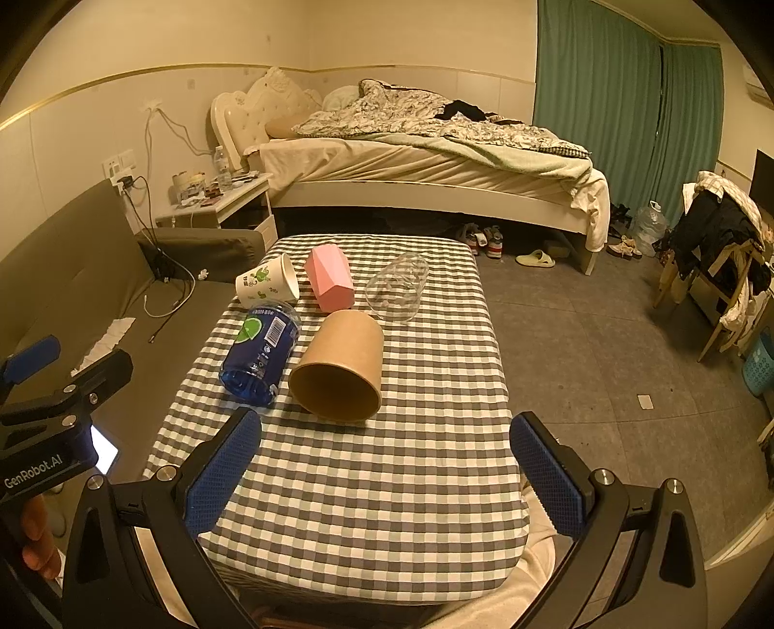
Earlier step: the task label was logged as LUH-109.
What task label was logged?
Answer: LUH-109
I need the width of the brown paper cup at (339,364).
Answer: 3.0 inches
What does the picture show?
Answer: A bedroom with an unmade bed, a sofa and a cloth-covered table holding several containers, seen between black and blue gripper jaws.
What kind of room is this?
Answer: A bedroom
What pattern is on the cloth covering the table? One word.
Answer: Checkered
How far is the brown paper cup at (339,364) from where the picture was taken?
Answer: 9.3 inches
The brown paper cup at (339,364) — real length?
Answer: 4.4 inches
